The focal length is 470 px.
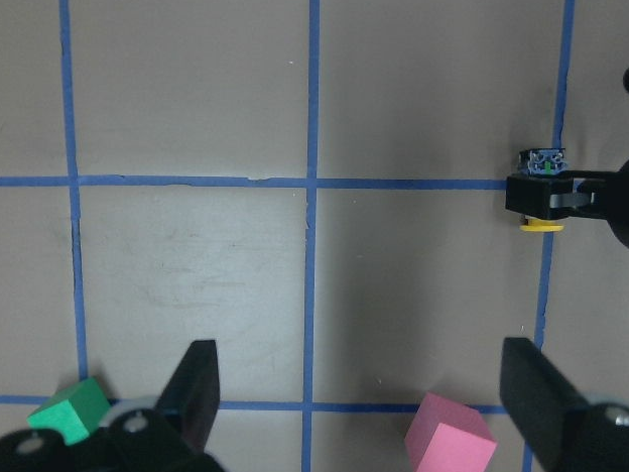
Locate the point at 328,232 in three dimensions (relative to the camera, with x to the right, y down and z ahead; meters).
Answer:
(0.014, -0.004, 0.468)

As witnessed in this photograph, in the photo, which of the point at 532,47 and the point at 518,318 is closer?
the point at 532,47

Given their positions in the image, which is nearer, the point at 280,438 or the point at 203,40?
the point at 203,40

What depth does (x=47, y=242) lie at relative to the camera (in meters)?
0.477

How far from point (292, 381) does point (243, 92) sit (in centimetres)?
29.6

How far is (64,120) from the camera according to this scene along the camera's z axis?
457mm

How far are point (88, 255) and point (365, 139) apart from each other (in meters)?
0.299

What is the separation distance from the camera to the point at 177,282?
481 mm

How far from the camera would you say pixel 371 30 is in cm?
43.7

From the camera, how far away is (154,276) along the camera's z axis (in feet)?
1.575

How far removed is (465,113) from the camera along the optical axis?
447mm

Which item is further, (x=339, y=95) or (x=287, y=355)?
(x=287, y=355)

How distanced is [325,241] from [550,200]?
0.677ft

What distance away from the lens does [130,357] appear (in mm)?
495

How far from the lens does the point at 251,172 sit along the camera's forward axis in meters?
0.461

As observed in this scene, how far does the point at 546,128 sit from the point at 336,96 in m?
0.204

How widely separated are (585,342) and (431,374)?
16.1cm

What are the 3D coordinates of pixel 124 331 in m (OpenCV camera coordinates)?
(-0.196, 0.098, 0.490)

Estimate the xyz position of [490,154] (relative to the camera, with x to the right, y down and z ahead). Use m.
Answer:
(0.170, -0.078, 0.452)

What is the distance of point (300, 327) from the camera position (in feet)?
1.590

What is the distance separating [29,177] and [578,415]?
50.6 cm
